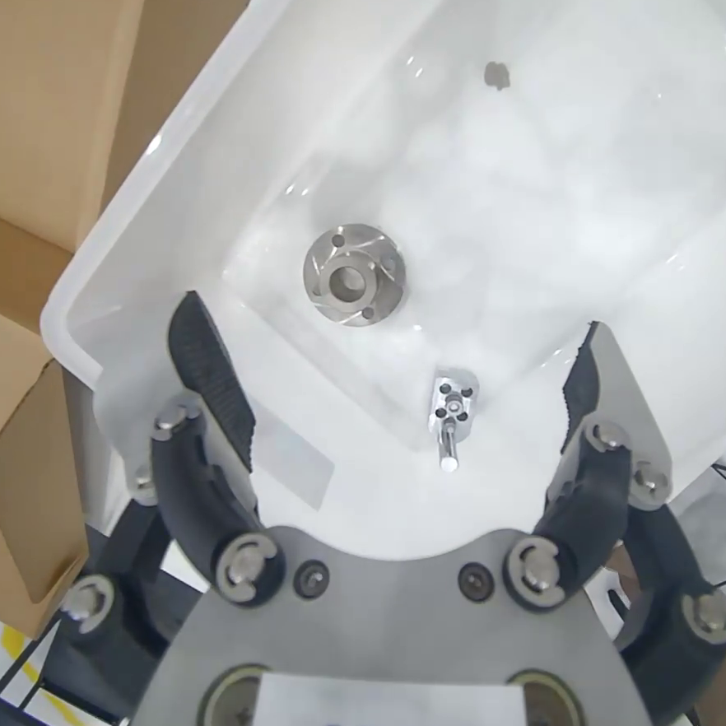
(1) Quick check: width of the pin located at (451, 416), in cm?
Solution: 2.6 cm
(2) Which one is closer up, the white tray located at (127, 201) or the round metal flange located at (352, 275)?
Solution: The white tray
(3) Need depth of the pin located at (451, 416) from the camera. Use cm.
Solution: 23.2 cm
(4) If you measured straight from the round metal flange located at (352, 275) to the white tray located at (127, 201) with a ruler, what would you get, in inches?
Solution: 4.3 in
